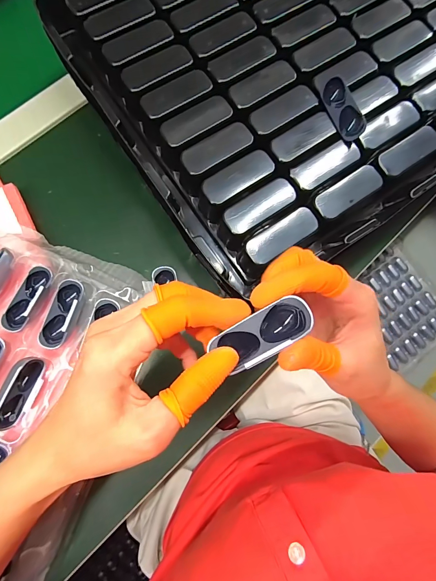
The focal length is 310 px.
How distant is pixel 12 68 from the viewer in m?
0.39

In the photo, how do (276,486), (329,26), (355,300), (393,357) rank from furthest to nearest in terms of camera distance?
(393,357), (329,26), (276,486), (355,300)

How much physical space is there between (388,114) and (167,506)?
0.54 m

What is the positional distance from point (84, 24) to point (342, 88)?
23.3 cm

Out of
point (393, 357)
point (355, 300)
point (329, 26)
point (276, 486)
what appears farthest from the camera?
point (393, 357)

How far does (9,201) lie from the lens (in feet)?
0.99

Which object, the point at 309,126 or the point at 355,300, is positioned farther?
the point at 309,126

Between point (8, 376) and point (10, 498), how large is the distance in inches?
4.41

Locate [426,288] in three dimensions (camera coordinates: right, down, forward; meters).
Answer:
(0.655, -0.006, 0.977)

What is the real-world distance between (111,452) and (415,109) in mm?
359

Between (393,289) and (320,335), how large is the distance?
2.982ft

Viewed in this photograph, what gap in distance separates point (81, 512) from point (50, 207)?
28.9cm

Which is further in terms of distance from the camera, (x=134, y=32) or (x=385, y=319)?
(x=385, y=319)

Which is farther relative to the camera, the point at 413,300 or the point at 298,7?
the point at 413,300

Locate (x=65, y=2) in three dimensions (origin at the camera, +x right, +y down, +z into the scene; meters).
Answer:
(-0.137, -0.259, 0.279)

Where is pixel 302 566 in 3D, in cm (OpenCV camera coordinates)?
(5.6, 18.3, 20.6)

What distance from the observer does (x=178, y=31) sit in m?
0.28

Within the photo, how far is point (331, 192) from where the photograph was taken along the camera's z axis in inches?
10.40

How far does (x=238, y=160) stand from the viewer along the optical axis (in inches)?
10.36

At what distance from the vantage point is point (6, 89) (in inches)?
15.61

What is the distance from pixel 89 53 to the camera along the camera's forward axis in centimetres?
27.6

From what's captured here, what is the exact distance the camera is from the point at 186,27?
0.28 meters

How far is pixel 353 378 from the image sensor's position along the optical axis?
185 mm
